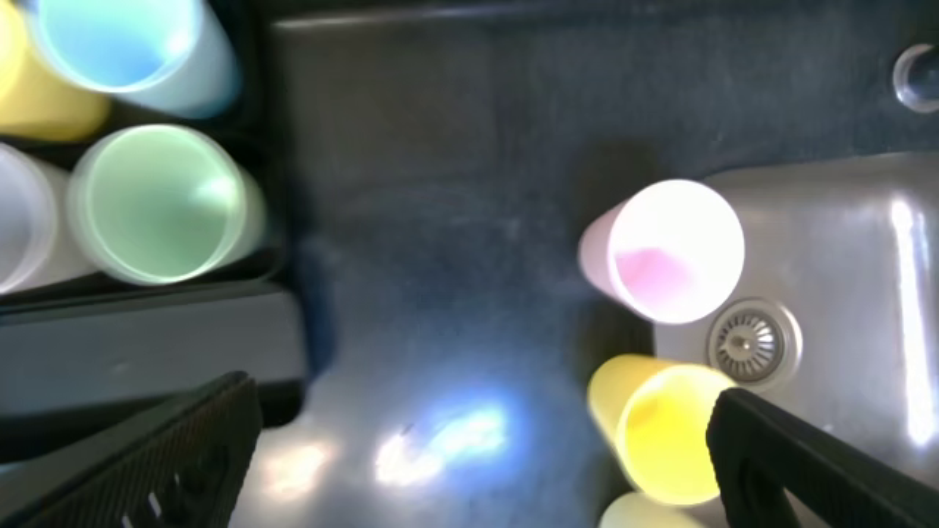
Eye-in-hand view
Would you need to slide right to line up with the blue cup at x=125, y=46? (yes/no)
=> No.
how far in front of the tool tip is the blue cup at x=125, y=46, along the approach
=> Approximately 19.7 centimetres.
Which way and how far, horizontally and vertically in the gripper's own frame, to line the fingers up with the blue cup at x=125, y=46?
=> 19.3 centimetres left and 6.7 centimetres up.
